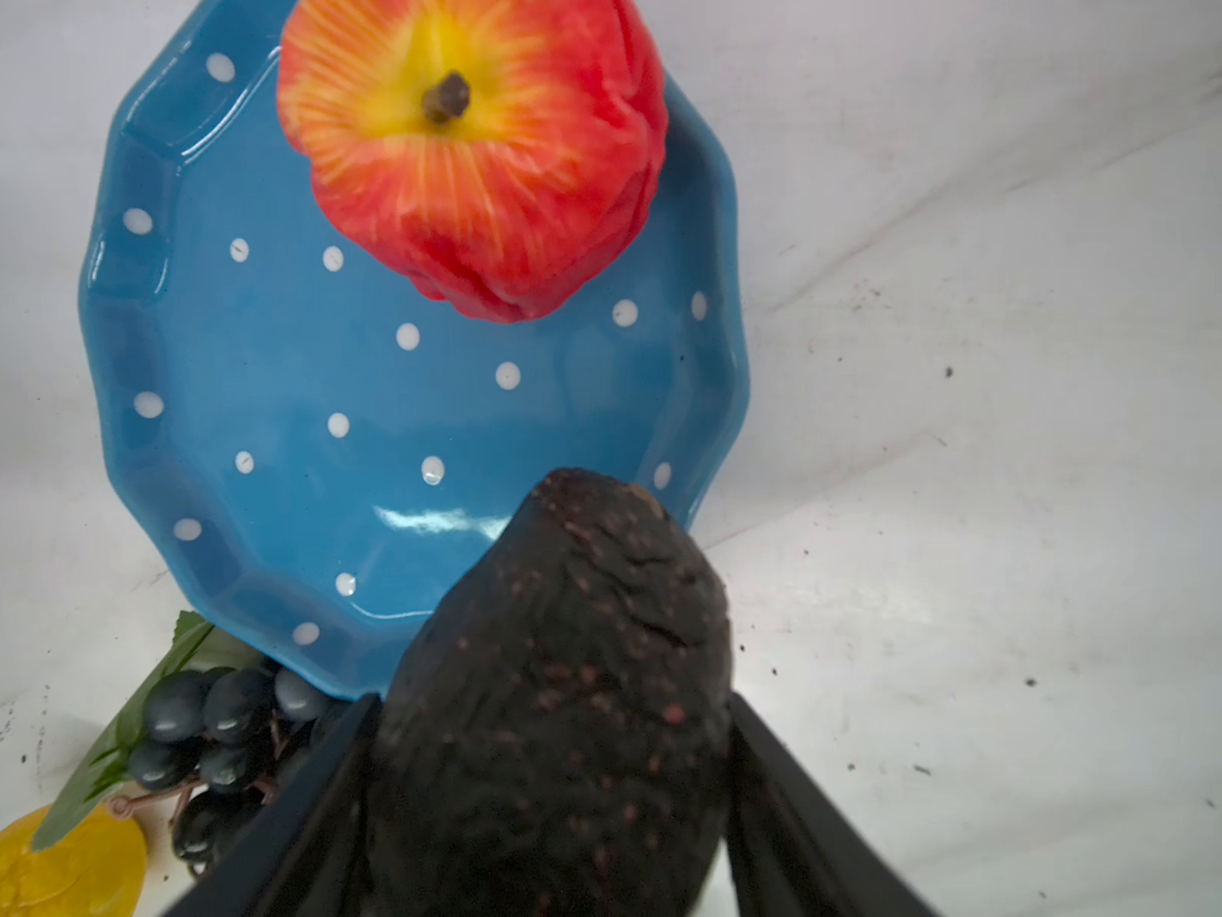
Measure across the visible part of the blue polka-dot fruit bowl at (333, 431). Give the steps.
True size ≈ 19.0 cm
Opposite edges: (81, 295), (733, 440)
Size in the image = √((733 − 81)² + (440 − 295)²) = 668 px
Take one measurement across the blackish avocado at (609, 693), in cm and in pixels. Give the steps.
True size ≈ 5.0 cm
Opposite edges: (389, 693), (729, 693)
Size in the image = 729 − 389 = 340 px
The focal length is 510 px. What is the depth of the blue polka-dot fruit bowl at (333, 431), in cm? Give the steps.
Distance from the camera = focal length × true size / size in the image = 510 × 19.0 / 668 = 14.5 cm
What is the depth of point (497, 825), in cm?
6.2
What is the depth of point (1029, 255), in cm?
12.8
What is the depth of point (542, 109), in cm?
7.5
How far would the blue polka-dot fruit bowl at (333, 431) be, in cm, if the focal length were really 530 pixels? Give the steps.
Distance from the camera = focal length × true size / size in the image = 530 × 19.0 / 668 = 15.1 cm
